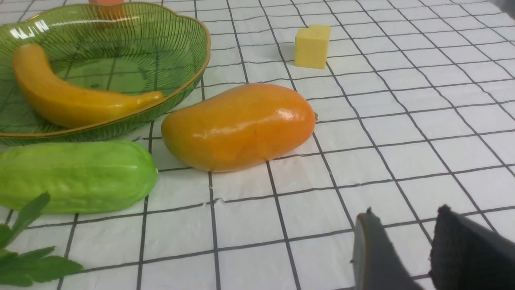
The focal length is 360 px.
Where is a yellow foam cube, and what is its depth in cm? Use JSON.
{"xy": [312, 37], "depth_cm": 39.7}
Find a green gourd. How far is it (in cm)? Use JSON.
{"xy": [95, 175], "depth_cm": 23.8}
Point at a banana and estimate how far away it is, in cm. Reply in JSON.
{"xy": [74, 107], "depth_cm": 31.1}
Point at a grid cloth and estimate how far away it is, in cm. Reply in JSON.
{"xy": [408, 151], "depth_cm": 31.4}
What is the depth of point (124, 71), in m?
0.41
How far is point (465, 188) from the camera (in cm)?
28.2
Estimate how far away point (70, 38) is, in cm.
43.2
